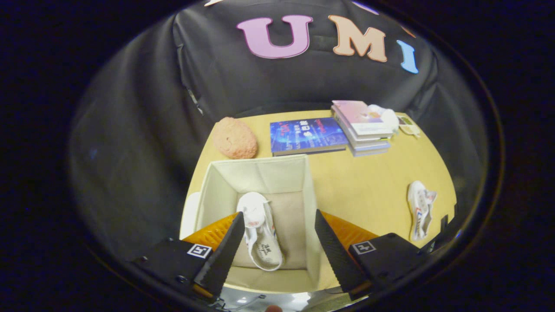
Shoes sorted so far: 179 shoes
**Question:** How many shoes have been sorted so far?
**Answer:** 179 shoes

**Question:** Depth to pixel (324,164), please.
**Answer:** about 44.1 cm

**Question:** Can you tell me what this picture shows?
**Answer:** A gripper reaches over a yellow table with an open bin holding a white shoe, another shoe, some books and a rounded orange-pink object, in front of a black cloth with letters on it.

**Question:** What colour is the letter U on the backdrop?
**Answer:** Light purple.

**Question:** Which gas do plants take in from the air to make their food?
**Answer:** Carbon dioxide.

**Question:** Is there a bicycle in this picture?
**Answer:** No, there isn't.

